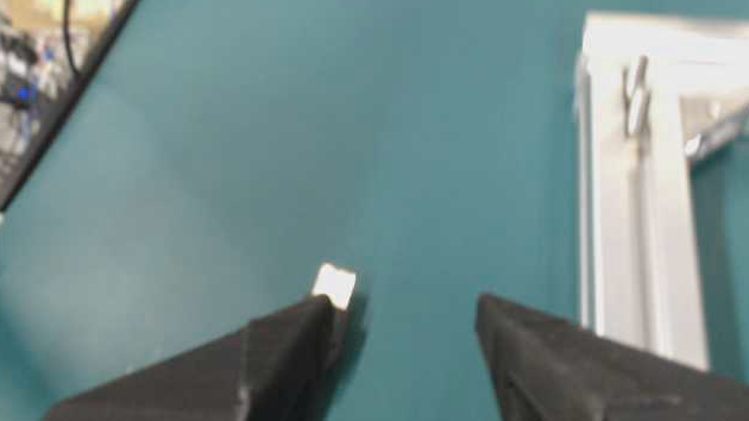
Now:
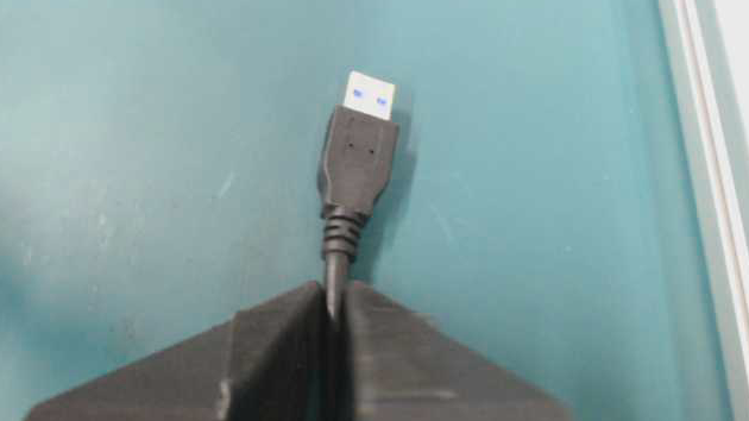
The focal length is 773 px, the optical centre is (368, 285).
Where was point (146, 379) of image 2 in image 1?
on the gripper
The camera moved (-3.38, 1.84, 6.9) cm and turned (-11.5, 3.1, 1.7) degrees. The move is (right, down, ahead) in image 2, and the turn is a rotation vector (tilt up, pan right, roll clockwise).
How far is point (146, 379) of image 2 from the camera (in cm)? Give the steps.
Same point in image 1: it moves with the camera, so can't triangulate
Estimated depth ≈ 8.8 cm
